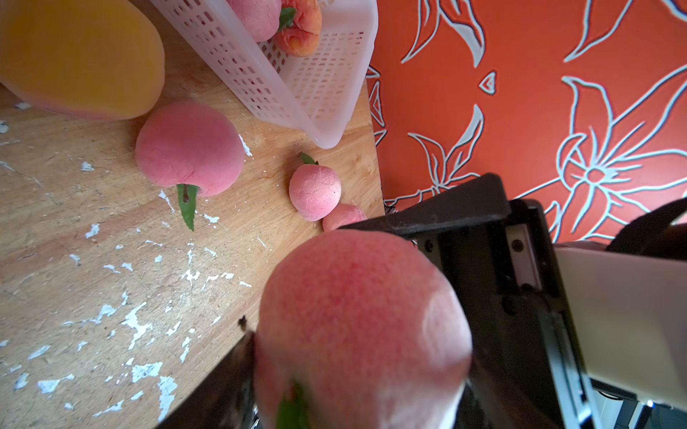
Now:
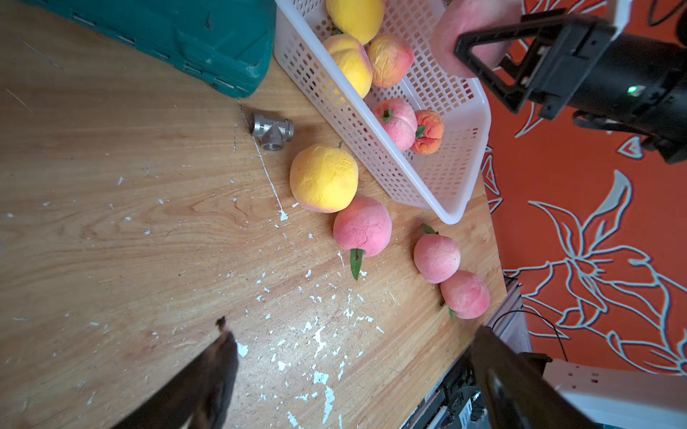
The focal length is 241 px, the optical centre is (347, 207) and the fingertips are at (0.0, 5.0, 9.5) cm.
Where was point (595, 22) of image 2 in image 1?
out of view
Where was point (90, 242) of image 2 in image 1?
out of view
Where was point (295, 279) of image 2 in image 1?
[58, 243]
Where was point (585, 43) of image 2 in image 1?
out of view
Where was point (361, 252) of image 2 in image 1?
[194, 190]
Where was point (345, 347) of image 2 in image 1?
[189, 320]
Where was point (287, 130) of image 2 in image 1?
out of view
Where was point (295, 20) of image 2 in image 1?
out of view
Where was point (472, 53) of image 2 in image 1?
out of view
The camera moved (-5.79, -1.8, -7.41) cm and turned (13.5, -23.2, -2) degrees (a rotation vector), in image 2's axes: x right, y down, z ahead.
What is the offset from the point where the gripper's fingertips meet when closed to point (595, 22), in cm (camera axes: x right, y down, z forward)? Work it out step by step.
Match in image 1: out of view, so can't triangulate
Estimated depth ≈ 17.4 cm
Right of the camera ≈ 18.1 cm
Down from the camera ≈ -12.6 cm
Offset = (right, down, depth) − fingertips = (18.1, -12.6, 17.4) − (0.0, 5.0, 9.5) = (18.1, -17.6, 7.9) cm
Is that point where the fingertips would close? no
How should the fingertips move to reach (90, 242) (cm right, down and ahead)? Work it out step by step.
Match in image 1: out of view, so can't triangulate
Estimated depth ≈ 19.5 cm
Right of the camera ≈ -20.9 cm
Down from the camera ≈ 2.7 cm
Offset = (right, down, depth) − fingertips = (-20.9, 2.7, 19.5) − (0.0, 5.0, 9.5) = (-20.9, -2.3, 10.0) cm
Is that point where the fingertips would close? no
